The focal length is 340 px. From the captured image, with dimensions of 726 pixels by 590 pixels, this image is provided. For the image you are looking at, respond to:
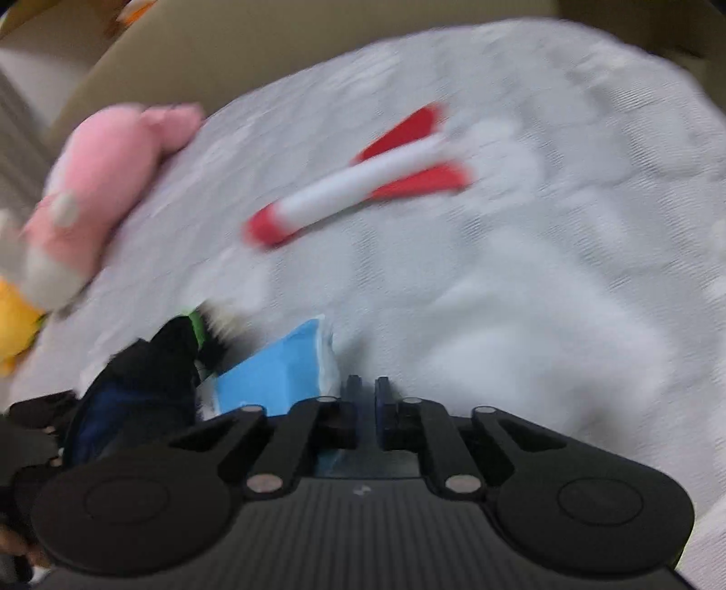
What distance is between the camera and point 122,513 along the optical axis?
0.040 metres

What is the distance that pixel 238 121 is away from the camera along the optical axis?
0.508 meters

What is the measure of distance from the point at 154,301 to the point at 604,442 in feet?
1.352

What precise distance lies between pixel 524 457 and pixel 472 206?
0.649 feet

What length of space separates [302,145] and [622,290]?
0.356 metres

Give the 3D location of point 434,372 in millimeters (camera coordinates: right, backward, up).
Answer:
(38, -182, -36)

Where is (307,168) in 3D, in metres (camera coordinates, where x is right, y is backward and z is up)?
(-0.059, -0.331, 0.146)

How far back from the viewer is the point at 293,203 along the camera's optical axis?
25.5 cm

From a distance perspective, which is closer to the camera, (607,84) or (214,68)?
(607,84)

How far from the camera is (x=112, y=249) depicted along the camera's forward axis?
0.466 m

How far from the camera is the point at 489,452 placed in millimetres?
72

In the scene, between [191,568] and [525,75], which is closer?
[191,568]

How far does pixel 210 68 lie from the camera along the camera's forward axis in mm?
543

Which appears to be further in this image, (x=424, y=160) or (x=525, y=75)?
(x=525, y=75)

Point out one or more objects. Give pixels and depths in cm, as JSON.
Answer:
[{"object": "beige headboard", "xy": [272, 46], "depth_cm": 50.6}]

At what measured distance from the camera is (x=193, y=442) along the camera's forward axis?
0.073 meters

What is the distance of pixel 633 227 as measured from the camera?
16.8 cm

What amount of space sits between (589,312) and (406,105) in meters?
0.299
